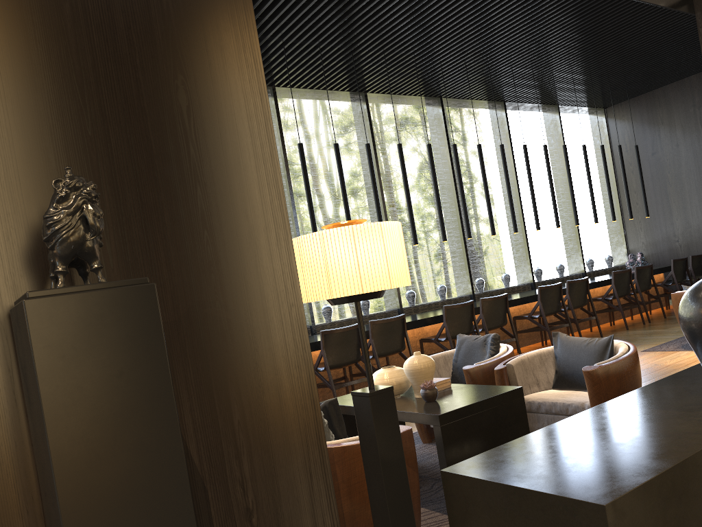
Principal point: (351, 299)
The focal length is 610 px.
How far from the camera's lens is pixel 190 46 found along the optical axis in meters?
1.62

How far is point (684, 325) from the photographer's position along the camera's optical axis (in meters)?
2.14

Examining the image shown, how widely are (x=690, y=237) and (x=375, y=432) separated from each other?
11.2 metres

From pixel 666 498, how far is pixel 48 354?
1.52 meters

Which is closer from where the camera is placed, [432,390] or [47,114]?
[47,114]

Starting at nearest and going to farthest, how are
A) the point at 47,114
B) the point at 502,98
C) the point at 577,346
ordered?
1. the point at 47,114
2. the point at 577,346
3. the point at 502,98

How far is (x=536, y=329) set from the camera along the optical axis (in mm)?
7732

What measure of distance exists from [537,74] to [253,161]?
28.6 feet

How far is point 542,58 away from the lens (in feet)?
28.1

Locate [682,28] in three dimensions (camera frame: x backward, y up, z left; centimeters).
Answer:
(-826, 368, -451)

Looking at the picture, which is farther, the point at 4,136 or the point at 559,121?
the point at 559,121

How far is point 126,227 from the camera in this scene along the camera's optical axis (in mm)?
1479

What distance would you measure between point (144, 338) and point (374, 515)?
1.14 meters

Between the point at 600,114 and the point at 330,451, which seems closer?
the point at 330,451

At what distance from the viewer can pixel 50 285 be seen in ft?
4.51

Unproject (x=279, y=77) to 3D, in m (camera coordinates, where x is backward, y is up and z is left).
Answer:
(-7.68, 2.80, 0.91)

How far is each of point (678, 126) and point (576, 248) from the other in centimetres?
281

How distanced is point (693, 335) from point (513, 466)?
0.84m

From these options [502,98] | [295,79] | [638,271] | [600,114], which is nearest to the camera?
[295,79]

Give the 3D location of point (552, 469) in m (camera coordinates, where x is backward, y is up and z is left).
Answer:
(-1.75, -0.49, -0.58)

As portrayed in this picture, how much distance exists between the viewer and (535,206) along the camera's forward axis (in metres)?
8.82

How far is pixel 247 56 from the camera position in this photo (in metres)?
1.71

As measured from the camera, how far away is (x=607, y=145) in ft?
39.9
